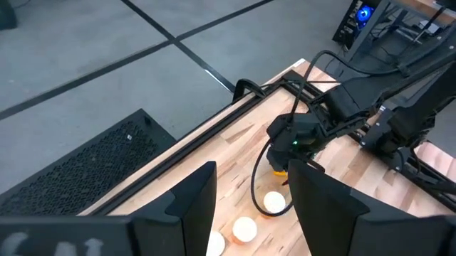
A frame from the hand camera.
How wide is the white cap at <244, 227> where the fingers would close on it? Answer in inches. About 1.8 in
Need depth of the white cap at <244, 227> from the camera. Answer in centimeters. About 45.1 cm
